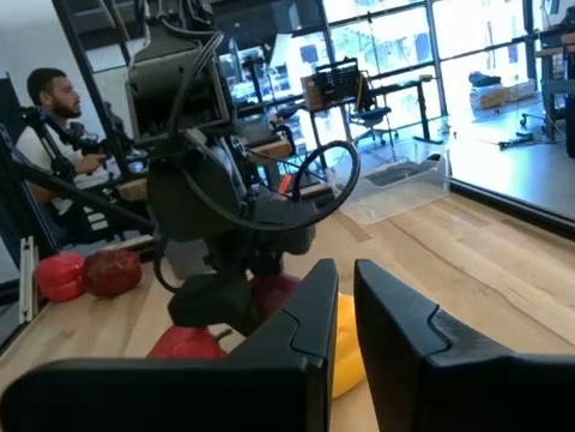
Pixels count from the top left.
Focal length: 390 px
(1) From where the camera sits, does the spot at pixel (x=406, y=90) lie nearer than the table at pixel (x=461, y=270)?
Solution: no
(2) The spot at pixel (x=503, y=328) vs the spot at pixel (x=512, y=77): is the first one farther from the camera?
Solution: no
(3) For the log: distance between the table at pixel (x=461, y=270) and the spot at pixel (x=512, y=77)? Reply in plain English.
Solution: The estimated distance from the spot at pixel (x=512, y=77) to the table at pixel (x=461, y=270) is 420 cm.
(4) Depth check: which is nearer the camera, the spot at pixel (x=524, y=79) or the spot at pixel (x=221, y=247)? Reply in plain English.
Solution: Of the spot at pixel (x=524, y=79) and the spot at pixel (x=221, y=247), the lower depth value goes to the spot at pixel (x=221, y=247).
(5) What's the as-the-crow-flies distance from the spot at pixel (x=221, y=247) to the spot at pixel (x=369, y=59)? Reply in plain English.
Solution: The spot at pixel (x=369, y=59) lies at a distance from the spot at pixel (x=221, y=247) of about 388 cm.
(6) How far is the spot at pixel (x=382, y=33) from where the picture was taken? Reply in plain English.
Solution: From the viewpoint of this photo, the spot at pixel (x=382, y=33) is 372 cm away.
